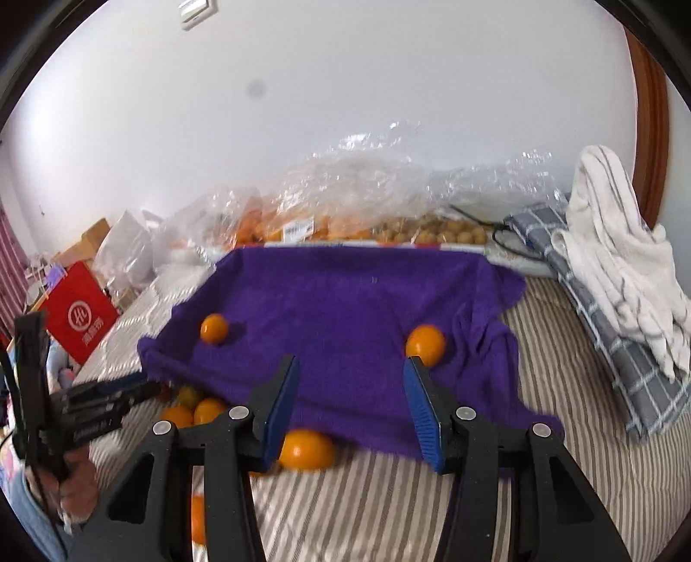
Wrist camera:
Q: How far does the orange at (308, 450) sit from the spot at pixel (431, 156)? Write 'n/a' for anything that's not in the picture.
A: 15.6 inches
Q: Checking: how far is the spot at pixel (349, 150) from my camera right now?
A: 13.8 inches
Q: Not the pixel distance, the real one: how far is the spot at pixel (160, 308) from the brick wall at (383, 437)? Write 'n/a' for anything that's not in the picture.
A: n/a
